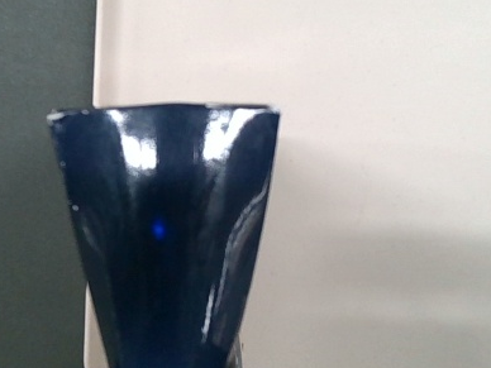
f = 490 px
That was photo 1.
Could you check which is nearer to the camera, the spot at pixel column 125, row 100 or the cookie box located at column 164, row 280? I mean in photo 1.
the cookie box located at column 164, row 280
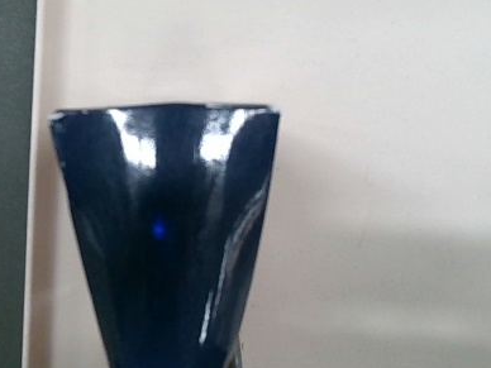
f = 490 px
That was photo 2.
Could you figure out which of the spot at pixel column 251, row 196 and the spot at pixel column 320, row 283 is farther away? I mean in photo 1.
the spot at pixel column 320, row 283
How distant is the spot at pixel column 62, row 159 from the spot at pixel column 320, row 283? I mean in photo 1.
6.6 inches
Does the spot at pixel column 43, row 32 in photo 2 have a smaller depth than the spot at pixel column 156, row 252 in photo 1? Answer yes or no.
no
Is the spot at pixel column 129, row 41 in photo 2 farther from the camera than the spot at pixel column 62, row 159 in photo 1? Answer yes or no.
yes
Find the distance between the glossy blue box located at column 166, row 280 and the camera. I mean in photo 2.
3.8 inches
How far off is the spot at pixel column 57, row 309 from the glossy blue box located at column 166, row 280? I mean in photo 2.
5.2 inches
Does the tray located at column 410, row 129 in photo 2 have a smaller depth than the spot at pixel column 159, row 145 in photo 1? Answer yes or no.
no
